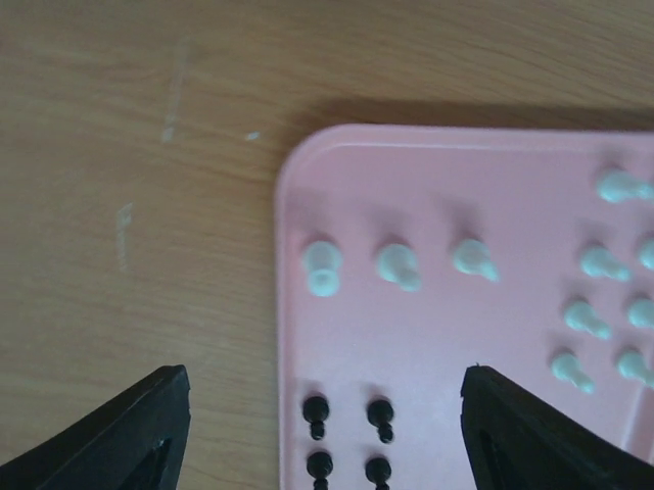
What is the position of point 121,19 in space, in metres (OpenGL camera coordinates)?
(-0.089, 0.100, -0.175)

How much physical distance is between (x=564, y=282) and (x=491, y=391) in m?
0.17

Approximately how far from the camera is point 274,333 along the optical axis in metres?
0.22

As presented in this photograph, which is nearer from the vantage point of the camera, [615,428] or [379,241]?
[379,241]

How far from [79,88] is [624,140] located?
0.846 feet

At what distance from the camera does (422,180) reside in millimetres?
197

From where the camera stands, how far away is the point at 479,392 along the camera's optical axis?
83mm

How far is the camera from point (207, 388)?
0.22 metres

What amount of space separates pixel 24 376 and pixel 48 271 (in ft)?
0.21

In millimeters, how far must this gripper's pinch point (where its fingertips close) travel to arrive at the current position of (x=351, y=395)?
142

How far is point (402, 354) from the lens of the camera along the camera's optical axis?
22.2cm

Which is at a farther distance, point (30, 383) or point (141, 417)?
point (30, 383)

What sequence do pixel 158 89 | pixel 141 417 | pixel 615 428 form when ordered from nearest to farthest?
pixel 141 417 < pixel 158 89 < pixel 615 428

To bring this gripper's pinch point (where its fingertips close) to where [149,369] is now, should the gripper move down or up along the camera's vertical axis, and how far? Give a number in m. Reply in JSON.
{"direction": "down", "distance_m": 0.033}

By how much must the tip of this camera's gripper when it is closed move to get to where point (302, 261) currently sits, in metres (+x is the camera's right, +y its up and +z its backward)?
(-0.011, 0.027, -0.106)

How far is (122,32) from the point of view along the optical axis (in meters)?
0.18

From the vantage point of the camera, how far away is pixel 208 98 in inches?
7.28

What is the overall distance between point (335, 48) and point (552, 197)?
0.13 metres

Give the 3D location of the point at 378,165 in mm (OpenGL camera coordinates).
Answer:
(27, 39, -194)

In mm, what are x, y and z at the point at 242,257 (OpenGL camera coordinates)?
(-41, -5, -206)

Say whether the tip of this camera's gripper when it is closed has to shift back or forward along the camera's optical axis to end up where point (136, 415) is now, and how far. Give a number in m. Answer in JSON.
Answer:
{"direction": "back", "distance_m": 0.025}

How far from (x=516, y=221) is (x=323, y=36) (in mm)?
131

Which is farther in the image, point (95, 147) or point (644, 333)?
point (644, 333)

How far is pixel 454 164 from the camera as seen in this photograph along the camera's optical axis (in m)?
0.20

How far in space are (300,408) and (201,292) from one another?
0.284 ft

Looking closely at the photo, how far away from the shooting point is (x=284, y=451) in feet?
0.74

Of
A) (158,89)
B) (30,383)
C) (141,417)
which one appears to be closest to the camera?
(141,417)
